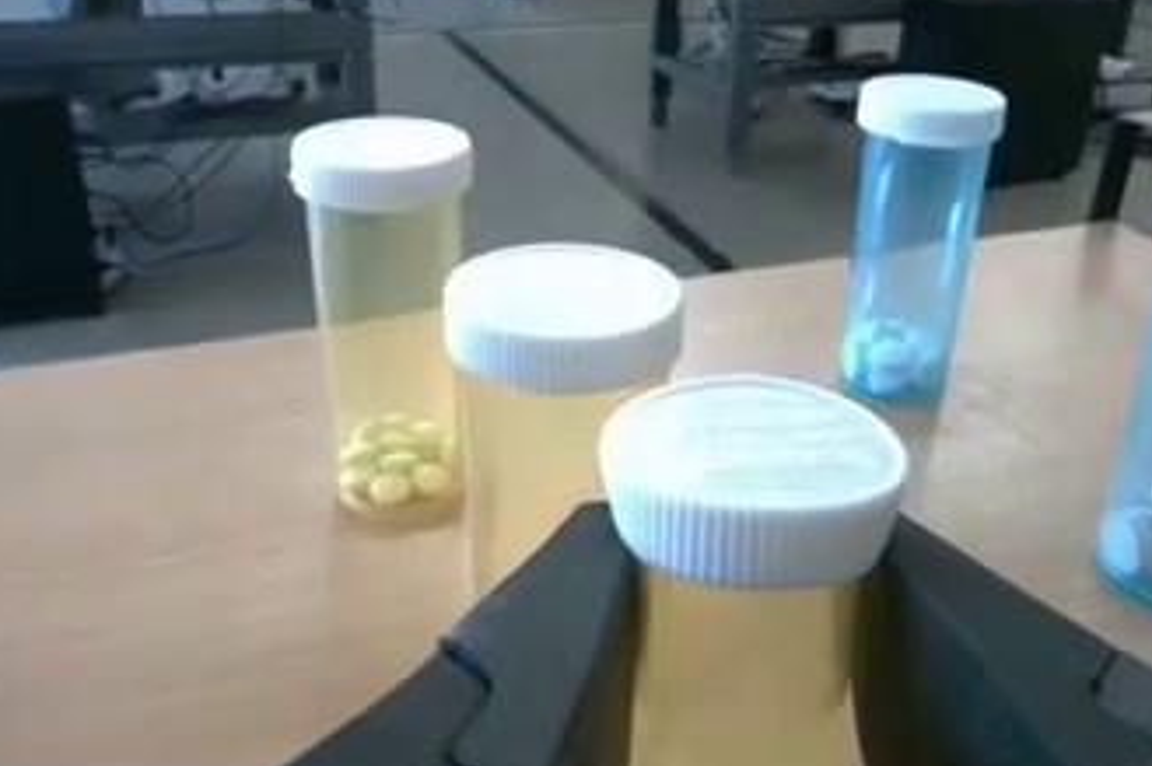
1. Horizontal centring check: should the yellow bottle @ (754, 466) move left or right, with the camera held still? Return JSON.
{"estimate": "left"}
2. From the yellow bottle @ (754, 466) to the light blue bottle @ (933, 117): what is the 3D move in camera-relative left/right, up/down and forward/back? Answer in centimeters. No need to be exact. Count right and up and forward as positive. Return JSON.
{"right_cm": 4, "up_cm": 5, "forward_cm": 11}
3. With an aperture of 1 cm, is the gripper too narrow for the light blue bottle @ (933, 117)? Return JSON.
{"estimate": true}
